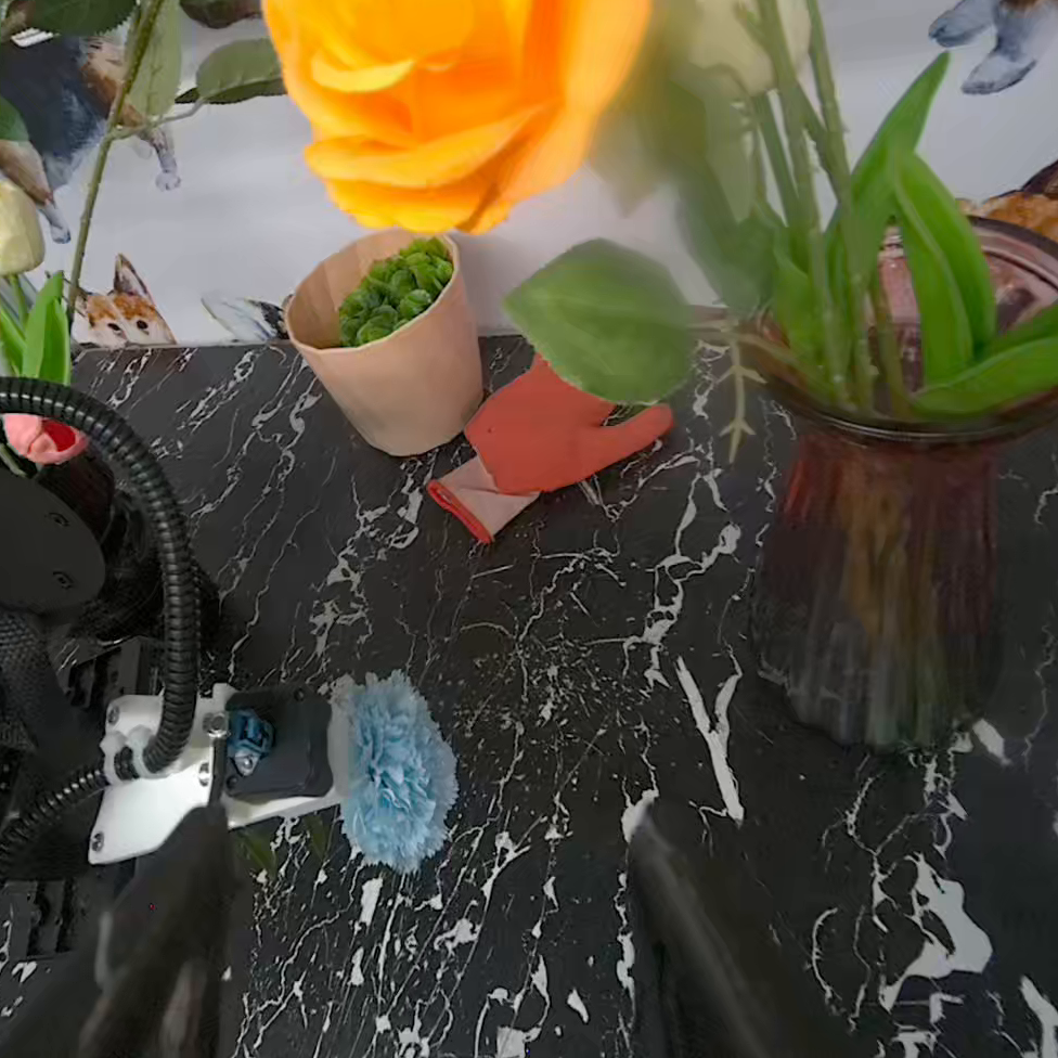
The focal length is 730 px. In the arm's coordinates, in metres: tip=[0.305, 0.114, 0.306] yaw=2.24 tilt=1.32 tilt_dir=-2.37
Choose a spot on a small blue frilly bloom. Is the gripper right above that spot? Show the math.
Small blue frilly bloom: pixel (394, 771)
Spot straight below the gripper: below the picture
Gap right in the picture ≈ -0.070 m
Gap up in the picture ≈ 0.081 m
Picture right, in the arm's axes = (cos(yaw), sin(yaw)) = (cos(2.24), sin(2.24)) = (-0.620, 0.784)
Picture up, in the arm's axes = (-sin(yaw), cos(yaw)) = (-0.784, -0.620)
Move = gap right × picture right + gap up × picture up = -0.070 × (-0.620, 0.784) + 0.081 × (-0.784, -0.620) = (-0.020, -0.105) m
Target = tip + move = (0.305, 0.114) + (-0.020, -0.105) = (0.285, 0.009) m
Distance to move = √((-0.020)² + (-0.105)²) = 0.107 m
Lined up (within 0.02 m)? 0.107 ≥ 0.02, so no
